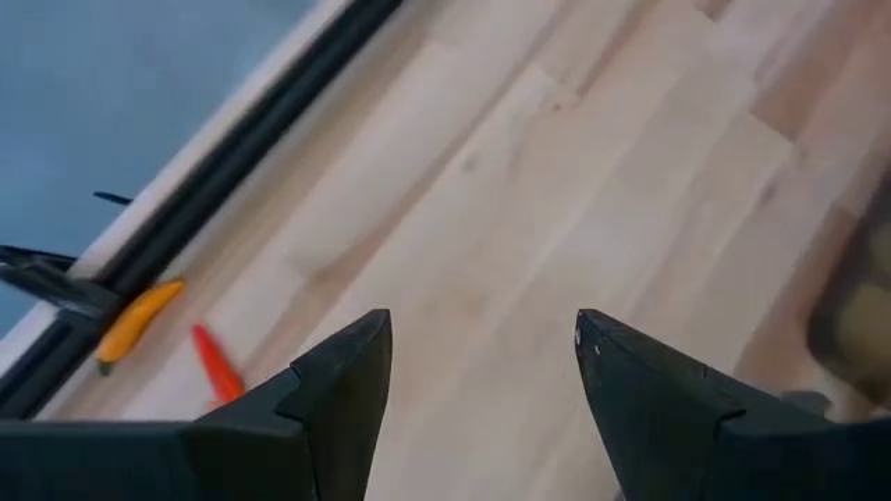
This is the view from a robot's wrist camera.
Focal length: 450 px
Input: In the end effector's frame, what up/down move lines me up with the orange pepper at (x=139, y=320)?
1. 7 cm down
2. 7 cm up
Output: 1.
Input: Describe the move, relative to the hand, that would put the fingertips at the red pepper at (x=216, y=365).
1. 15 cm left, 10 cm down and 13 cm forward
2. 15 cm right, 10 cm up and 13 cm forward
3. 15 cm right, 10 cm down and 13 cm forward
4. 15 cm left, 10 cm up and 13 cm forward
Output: 1.
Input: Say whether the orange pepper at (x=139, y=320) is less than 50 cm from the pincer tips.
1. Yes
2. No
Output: 1.
